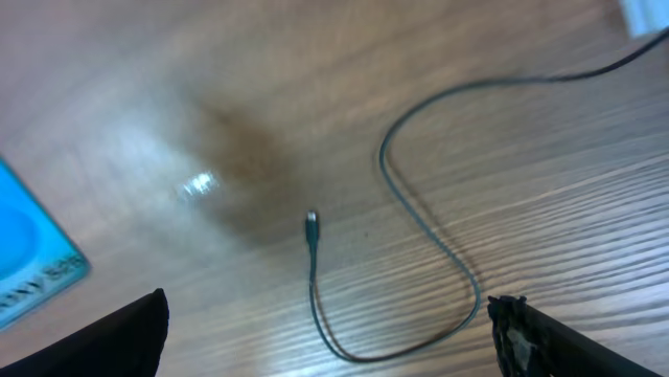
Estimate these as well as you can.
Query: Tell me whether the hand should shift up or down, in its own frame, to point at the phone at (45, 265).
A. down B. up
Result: A
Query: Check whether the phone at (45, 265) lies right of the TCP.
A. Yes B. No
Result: B
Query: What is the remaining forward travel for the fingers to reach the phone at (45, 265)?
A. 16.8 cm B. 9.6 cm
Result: B
